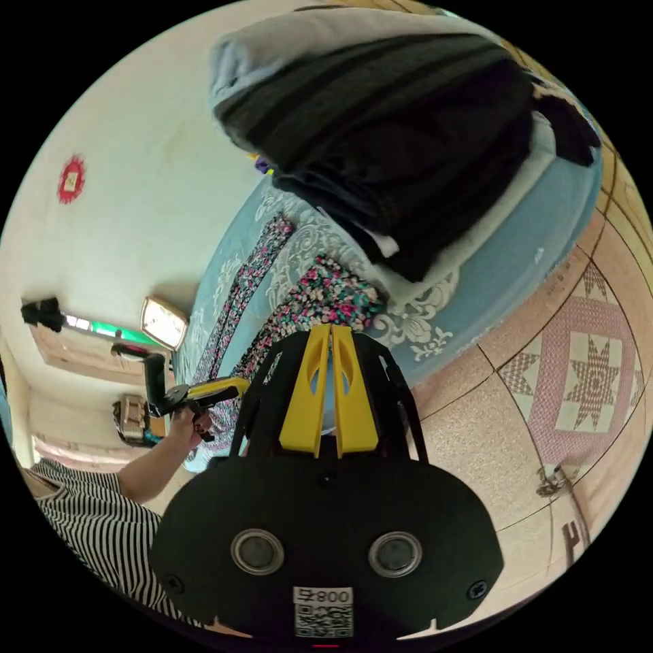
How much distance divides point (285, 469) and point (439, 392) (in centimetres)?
89.0

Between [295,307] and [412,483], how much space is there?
34.9cm

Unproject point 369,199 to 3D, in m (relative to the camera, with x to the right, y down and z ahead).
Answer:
(0.036, -0.116, 0.141)

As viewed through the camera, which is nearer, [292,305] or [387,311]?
[387,311]

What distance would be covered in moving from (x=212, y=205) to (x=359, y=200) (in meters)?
1.207

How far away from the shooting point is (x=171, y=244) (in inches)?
35.96

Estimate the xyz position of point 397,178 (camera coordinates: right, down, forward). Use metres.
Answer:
(0.056, -0.126, 0.120)

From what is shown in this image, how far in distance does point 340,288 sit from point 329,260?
0.068 metres

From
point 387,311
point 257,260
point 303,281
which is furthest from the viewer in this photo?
point 257,260

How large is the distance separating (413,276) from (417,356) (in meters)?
0.127

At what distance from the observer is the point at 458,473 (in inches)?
23.58

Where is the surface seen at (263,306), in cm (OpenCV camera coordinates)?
(-17.2, -7.1, 48.6)

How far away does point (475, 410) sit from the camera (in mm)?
626

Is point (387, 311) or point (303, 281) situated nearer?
point (387, 311)

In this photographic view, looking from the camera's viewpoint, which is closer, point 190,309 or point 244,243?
point 244,243

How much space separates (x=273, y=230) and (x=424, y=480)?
2.109ft

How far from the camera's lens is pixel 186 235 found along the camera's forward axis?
0.924 metres

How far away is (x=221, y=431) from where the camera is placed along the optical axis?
1.716 feet

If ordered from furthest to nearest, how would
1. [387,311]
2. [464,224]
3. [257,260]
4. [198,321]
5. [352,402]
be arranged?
[198,321], [257,260], [387,311], [464,224], [352,402]

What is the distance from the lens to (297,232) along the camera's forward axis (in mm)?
449

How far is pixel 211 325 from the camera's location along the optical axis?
81.9cm

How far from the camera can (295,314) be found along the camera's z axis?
36.3 centimetres

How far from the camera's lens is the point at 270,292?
1.558 feet
